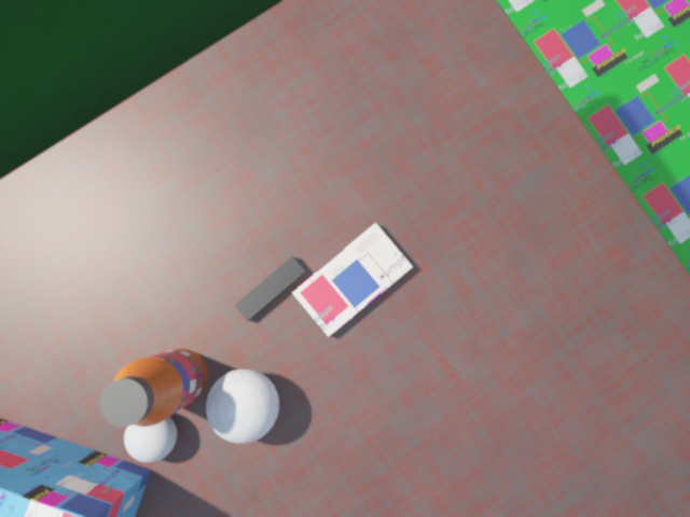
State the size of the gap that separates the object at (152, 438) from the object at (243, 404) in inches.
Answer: 1.2
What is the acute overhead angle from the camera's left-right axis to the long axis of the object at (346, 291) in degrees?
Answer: 40
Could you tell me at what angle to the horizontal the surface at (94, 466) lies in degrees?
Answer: 90
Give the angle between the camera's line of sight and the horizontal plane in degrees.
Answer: 86
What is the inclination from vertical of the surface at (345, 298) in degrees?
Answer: 90
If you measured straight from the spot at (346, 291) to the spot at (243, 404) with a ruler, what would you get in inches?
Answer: 4.8
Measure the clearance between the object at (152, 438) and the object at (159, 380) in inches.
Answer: 0.2
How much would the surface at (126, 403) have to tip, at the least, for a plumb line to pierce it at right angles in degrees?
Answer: 0
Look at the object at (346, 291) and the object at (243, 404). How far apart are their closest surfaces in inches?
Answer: 2.3
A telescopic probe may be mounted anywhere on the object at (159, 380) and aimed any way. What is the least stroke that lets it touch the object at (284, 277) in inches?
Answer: 2.0
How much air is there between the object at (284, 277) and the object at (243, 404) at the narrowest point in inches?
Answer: 1.6
